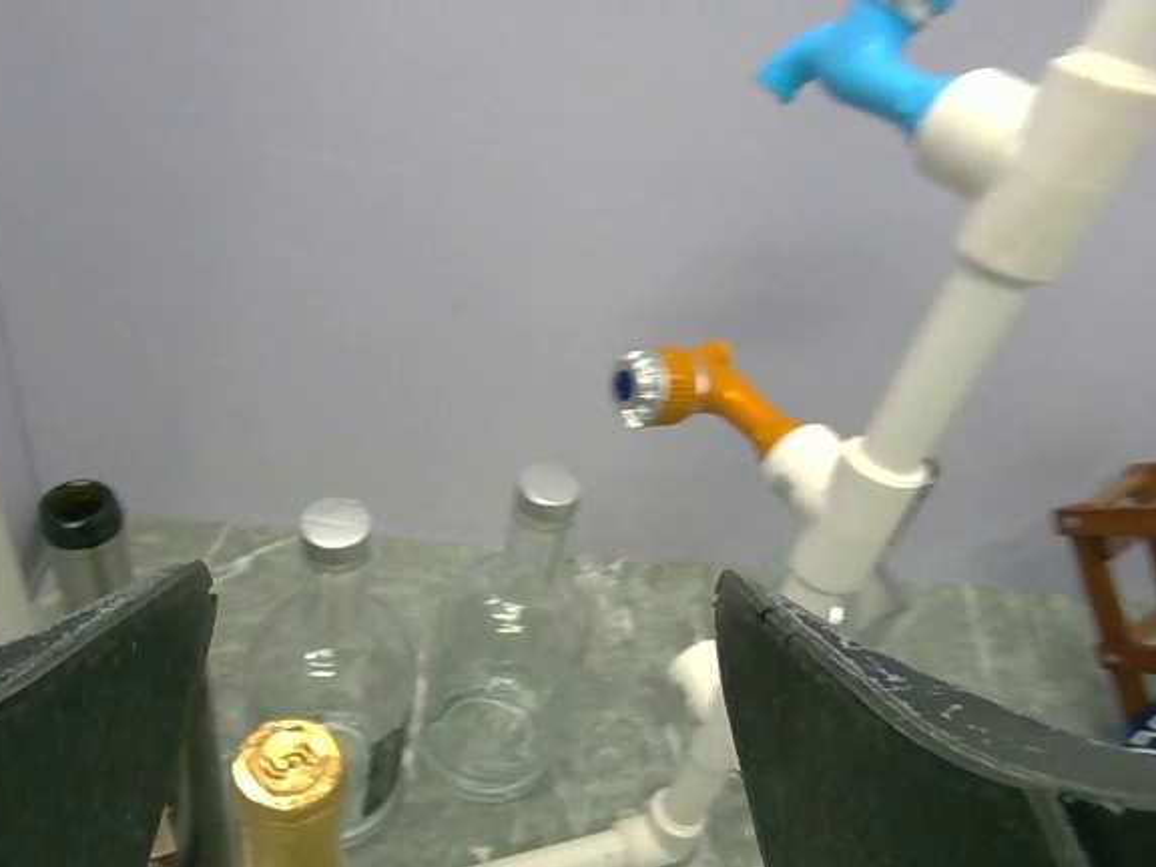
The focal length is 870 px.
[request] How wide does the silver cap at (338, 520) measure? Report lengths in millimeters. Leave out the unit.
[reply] 32
